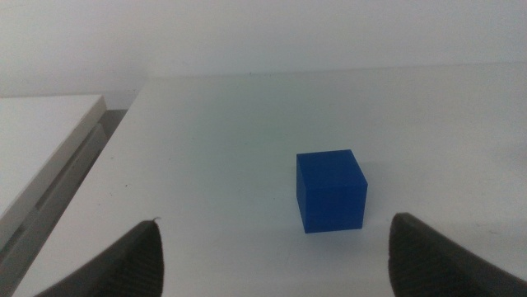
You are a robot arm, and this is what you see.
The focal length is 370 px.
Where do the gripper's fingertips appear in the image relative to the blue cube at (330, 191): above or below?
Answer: below
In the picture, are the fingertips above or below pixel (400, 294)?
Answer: above
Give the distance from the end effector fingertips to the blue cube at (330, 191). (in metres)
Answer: 0.178
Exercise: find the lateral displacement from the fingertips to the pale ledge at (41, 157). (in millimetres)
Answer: 259 to the left
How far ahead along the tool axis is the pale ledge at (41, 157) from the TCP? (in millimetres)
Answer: 301
